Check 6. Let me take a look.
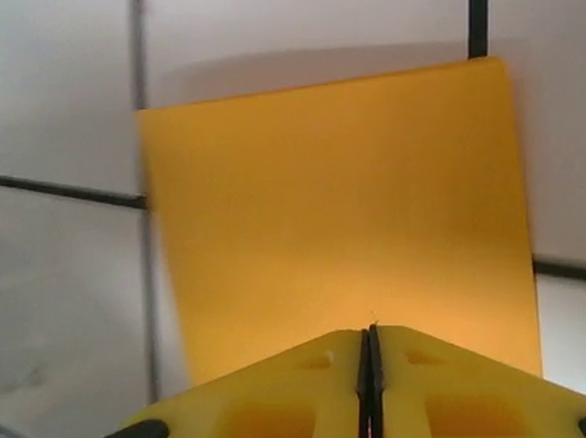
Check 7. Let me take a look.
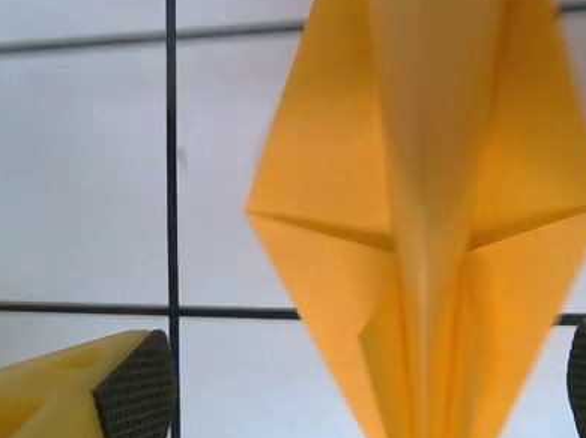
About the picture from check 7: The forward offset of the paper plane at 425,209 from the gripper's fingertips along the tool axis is 9.0 cm.
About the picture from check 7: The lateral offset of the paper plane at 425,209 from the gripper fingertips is 1.9 cm right.
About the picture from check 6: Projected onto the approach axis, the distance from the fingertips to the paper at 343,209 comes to 4.2 cm.
